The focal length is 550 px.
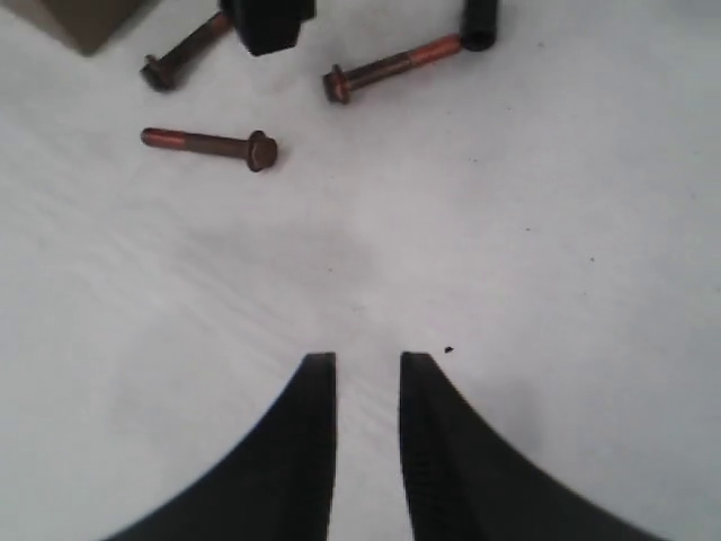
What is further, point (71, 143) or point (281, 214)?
point (71, 143)

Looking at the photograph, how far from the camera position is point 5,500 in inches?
9.45

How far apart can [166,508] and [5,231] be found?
0.910ft

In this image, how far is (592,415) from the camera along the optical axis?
217 millimetres

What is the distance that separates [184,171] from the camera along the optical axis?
0.29 meters

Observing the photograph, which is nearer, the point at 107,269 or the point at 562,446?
the point at 562,446

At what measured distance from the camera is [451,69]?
0.938ft

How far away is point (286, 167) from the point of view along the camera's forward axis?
0.28 m

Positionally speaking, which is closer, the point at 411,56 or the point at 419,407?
the point at 419,407

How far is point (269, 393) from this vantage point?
239 millimetres

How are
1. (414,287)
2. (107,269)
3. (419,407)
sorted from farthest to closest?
1. (107,269)
2. (414,287)
3. (419,407)

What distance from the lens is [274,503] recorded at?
66 millimetres

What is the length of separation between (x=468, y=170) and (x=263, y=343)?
12.4 cm

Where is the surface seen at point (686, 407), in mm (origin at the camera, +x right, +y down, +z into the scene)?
(123, 61, 213)

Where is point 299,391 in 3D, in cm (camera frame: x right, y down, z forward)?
(-1.1, 2.5, 9.7)

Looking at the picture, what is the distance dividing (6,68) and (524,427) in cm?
34.2

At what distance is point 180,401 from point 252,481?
0.617ft

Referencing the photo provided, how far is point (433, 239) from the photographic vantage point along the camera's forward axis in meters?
0.25

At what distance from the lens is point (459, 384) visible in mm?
228

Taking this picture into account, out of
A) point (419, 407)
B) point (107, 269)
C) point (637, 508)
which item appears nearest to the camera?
point (419, 407)

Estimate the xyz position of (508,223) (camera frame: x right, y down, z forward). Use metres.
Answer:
(0.066, -0.010, 0.251)

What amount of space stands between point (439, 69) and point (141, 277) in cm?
18.1

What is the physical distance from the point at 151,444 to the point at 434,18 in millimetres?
250
